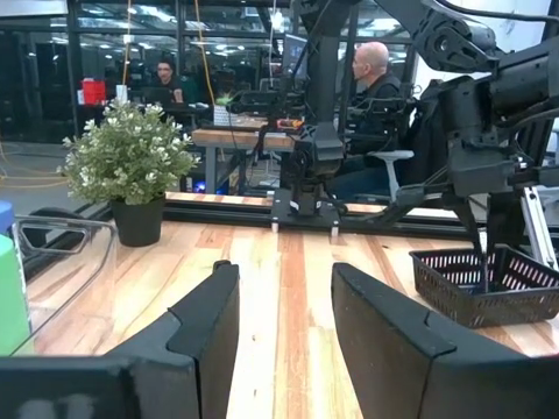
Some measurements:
Input: What distance is pixel (94, 184) from the camera at?
Output: 47.9cm
Input: please estimate depth for pixel (468, 275)
Output: 52.2cm
Input: What is the depth value of pixel (28, 192)?
Output: 323.8cm
Input: Along the viewing direction, how far away is pixel (149, 63)?
Output: 379.9cm
Input: Give me the direct distance from pixel (149, 63) to pixel (512, 80).
Output: 398.9cm
Input: Pick the nearer of pixel (512, 80) and pixel (508, 244).
Output: Pixel (512, 80)
Input: What distance separates pixel (171, 23) from the camera?
Output: 373.9cm
